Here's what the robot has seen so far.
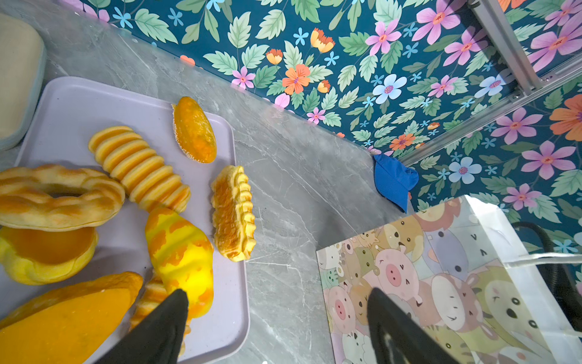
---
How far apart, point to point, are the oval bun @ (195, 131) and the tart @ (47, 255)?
8.4 inches

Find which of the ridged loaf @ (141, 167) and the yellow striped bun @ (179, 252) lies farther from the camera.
The ridged loaf is farther.

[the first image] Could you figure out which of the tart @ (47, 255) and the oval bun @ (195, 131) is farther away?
The oval bun is the more distant one.

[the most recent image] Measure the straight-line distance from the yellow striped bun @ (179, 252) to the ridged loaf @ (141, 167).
About 5.1 inches, straight-line.

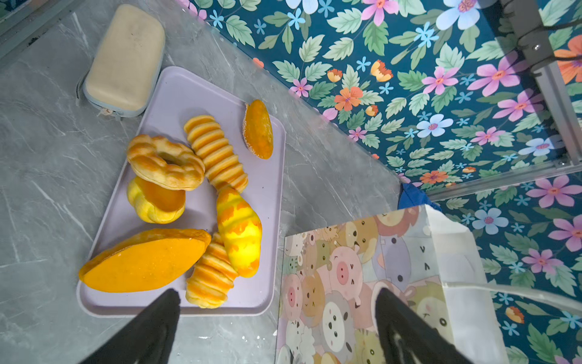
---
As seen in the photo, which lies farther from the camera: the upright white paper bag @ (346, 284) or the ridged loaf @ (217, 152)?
It would be the ridged loaf.

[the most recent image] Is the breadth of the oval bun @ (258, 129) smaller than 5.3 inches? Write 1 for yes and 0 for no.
1

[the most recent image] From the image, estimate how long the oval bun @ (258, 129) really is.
Maybe 4.3 inches.

